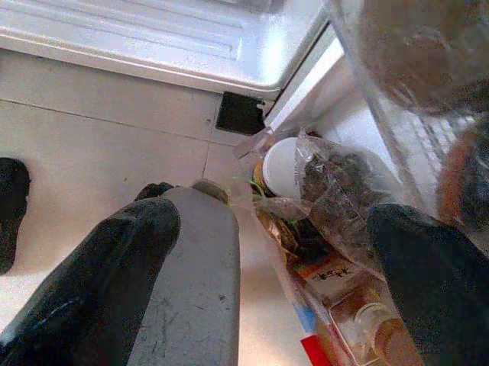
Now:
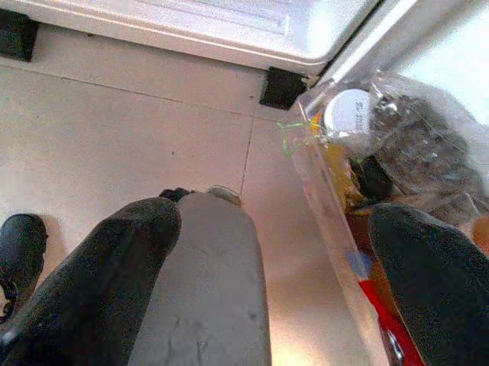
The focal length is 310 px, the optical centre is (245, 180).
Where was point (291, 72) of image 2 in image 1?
[247, 96]
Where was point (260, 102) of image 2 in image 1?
[217, 126]
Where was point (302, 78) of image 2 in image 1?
[257, 104]
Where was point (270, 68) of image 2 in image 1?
[226, 92]
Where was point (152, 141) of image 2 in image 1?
[103, 167]
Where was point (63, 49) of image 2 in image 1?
[10, 71]
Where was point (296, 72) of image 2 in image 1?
[252, 96]
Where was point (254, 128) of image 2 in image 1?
[209, 153]
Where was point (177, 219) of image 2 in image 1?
on the gripper
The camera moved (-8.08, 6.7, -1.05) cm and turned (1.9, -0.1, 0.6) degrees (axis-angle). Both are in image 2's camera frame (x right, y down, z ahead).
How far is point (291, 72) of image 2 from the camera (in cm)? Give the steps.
Same point in image 1: (247, 96)
Lens distortion: small
With the camera's turn undone = (247, 96) rotated by (-1.9, 0.1, -0.6) degrees = (247, 107)
Shift in x = 247 - 291 = -44 px
Pixels from centre = 247 - 245 = 2 px
Depth = (focal length * move right - pixels from centre * move ahead) / shift = (310 * (-8.08) - 2 * (-1.05)) / (-44) = (-2504.8 - (-2.1)) / (-44) = -2502.7 / (-44) = 56.9 cm
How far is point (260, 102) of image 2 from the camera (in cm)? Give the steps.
Same point in image 1: (217, 126)
Lens distortion: small
With the camera's turn undone = (217, 126) rotated by (-1.9, 0.1, -0.6) degrees = (217, 137)
Shift in x = 217 - 260 = -43 px
Pixels from centre = 217 - 245 = -28 px
Depth = (focal length * move right - pixels from centre * move ahead) / shift = (310 * (-8.08) - (-28) * (-1.05)) / (-43) = (-2504.8 - 29.4) / (-43) = -2534.2 / (-43) = 58.9 cm
